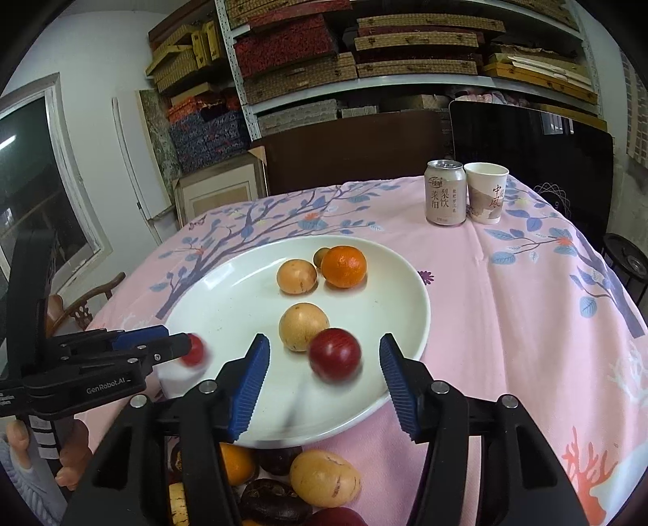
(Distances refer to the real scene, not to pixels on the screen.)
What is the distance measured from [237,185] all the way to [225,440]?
127.2cm

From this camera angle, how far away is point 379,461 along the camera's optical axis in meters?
0.128

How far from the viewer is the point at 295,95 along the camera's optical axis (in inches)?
35.78

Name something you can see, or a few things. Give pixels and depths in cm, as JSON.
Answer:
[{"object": "pale yellow fruit", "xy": [304, 326], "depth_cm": 19.1}, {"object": "drink can", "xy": [444, 192], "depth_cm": 30.6}, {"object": "paper cup", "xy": [485, 193], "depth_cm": 29.1}, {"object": "bench", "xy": [506, 304], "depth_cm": 19.7}, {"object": "tan round fruit", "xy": [297, 276], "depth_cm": 26.0}, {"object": "dark red plum", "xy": [335, 354], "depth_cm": 15.9}]

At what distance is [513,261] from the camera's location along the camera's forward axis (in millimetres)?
236

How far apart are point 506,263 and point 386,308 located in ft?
0.540

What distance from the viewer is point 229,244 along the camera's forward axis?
430 mm

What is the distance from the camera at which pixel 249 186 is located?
1.140 metres

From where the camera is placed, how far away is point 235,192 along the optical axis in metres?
1.171

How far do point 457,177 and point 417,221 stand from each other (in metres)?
0.098

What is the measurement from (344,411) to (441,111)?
111.9cm

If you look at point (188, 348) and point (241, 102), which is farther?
point (241, 102)

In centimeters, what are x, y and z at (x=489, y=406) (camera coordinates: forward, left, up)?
(6.5, -5.8, -4.6)

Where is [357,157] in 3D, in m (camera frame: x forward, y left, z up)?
(1.003, -0.139, 0.522)

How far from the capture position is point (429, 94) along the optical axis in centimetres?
83.3

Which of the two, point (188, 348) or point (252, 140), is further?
point (252, 140)

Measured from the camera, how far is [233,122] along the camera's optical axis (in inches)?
43.20

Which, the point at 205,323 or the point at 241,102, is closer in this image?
the point at 205,323
